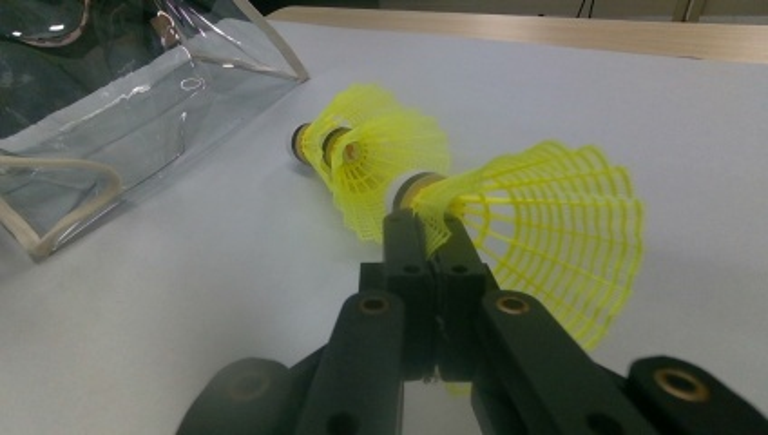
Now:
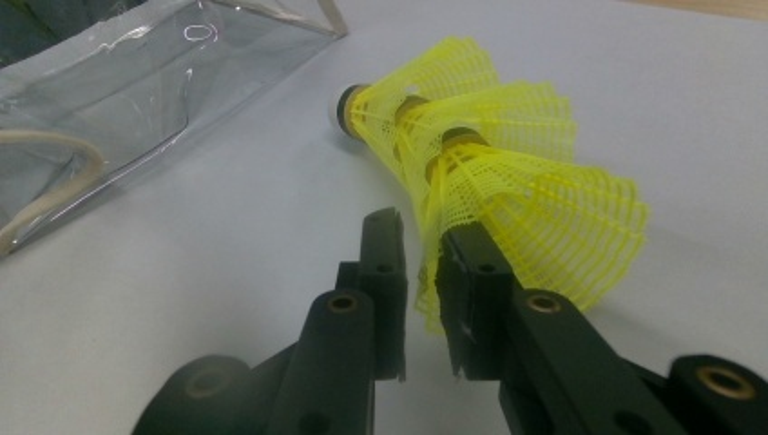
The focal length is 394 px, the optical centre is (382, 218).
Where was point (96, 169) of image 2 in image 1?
[115, 188]
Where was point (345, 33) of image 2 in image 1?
[306, 78]
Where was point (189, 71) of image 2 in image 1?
[183, 114]
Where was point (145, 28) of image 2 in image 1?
[152, 82]
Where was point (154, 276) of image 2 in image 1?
[160, 257]
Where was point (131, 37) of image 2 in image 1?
[142, 89]
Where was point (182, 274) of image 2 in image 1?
[180, 254]
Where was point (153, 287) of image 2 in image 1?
[159, 264]
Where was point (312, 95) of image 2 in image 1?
[279, 125]
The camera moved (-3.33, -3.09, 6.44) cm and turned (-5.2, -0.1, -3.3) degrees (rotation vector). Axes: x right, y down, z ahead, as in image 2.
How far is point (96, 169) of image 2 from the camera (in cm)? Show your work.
Same point in image 1: (115, 188)
Lens distortion: small
Corrected for the turn = (115, 188) rotated by (5.2, 0.1, 3.3) degrees = (116, 136)
Parallax in y = 136 - 169 = -33 px
Pixels from centre = 136 - 218 = -82 px
Depth = (focal length * move down - pixels from centre * move ahead) / parallax = (394 * (-3.09) - (-82) * 6.44) / (-33) = (-1217.46 - (-528.08)) / (-33) = -689.38 / (-33) = 20.9 cm
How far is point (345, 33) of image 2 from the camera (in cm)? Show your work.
Same point in image 1: (306, 78)
Lens distortion: small
Corrected for the turn = (306, 78) rotated by (5.2, 0.1, 3.3) degrees = (313, 32)
Parallax in x = 313 - 345 = -32 px
Pixels from centre = 313 - 382 = -69 px
Depth = (focal length * move right - pixels from centre * move ahead) / parallax = (394 * (-3.33) - (-69) * 6.44) / (-32) = (-1312.02 - (-444.36)) / (-32) = -867.66 / (-32) = 27.1 cm
